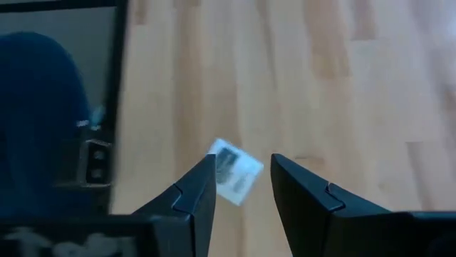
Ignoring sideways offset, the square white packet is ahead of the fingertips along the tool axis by 12.0cm.
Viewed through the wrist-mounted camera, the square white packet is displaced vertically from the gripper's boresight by 7.1cm down.
